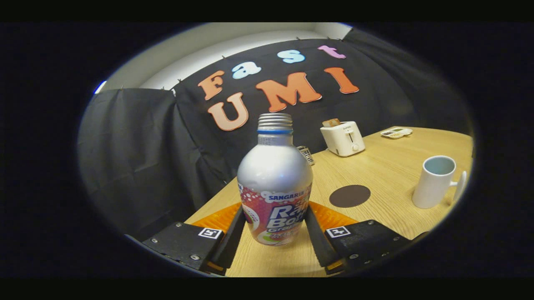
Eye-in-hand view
If the arm drove the camera straight at either of the white toaster or the bottle at (275,175) at the same speed, which would leave less time to stop before impact?
A: the bottle B: the white toaster
-> A
If the photo were flipped vertically, which side would the dark round coaster at (349,196) be on, right or left?
A: right B: left
-> A
